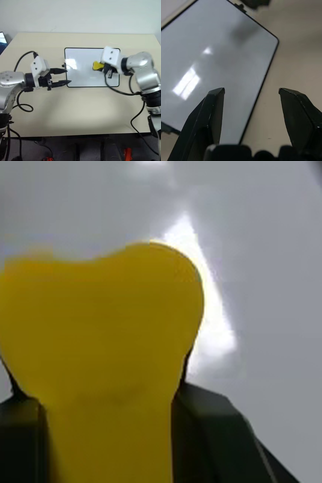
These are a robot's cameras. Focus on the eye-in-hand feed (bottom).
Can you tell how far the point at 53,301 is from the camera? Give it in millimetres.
About 92 mm
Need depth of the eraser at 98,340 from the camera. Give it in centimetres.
About 9.2 cm
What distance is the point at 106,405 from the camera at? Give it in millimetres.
About 90 mm
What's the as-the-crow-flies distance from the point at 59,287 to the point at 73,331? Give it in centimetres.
About 0.7 cm
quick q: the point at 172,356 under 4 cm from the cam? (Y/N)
N
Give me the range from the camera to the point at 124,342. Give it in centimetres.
About 9.2 cm
